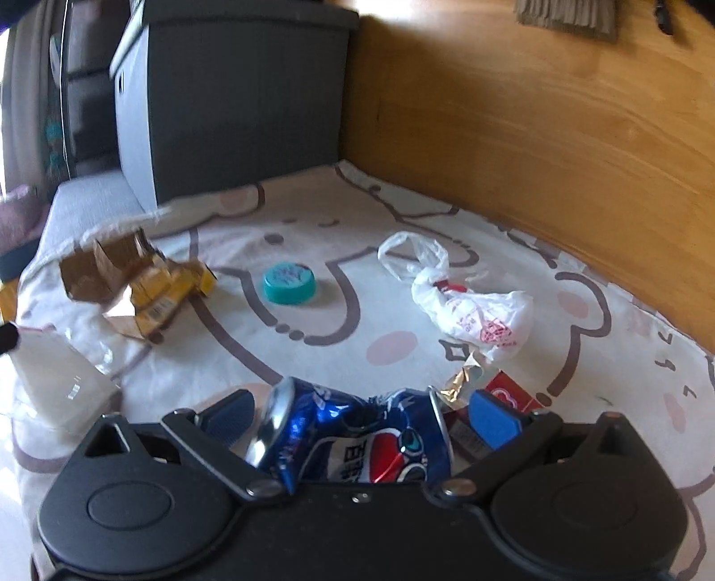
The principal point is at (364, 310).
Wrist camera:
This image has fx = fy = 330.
1. Write the position of the red packet relative to the camera as x, y, z, in inches, using the axes x right, y down, z forward.
(3.8, 2.2, 7.8)
